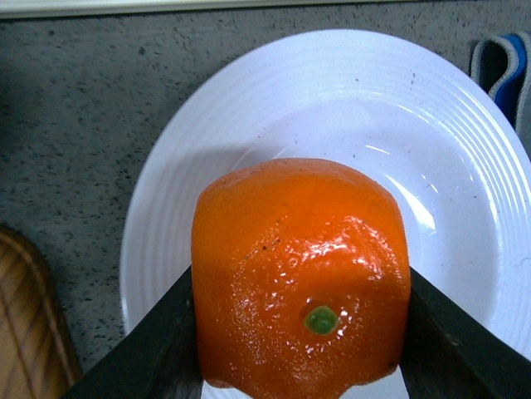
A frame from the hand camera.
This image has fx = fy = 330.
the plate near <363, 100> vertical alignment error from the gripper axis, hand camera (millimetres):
29 up
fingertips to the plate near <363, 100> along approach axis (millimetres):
92
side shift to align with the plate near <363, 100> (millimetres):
40 to the right
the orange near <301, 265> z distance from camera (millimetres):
72
